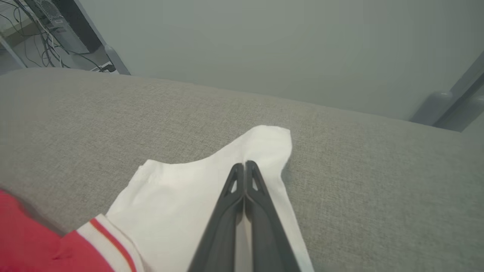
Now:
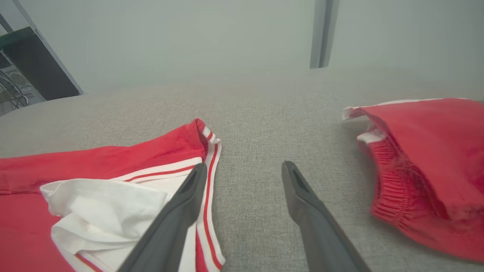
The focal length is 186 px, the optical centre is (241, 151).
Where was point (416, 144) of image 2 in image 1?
out of view
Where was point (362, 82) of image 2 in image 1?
out of view
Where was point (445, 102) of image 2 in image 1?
out of view
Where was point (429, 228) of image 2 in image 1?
out of view
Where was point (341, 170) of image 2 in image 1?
out of view
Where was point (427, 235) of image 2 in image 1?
out of view
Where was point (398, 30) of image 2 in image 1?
out of view
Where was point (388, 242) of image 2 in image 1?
out of view
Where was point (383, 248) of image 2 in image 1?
out of view
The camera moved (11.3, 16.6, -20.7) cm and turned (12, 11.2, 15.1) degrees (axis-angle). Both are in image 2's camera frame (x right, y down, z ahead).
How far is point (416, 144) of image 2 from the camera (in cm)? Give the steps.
Same point in image 1: out of view, so can't triangulate
Depth ≈ 13.3 cm
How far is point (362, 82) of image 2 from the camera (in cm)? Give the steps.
Same point in image 1: out of view, so can't triangulate
Depth ≈ 29.0 cm
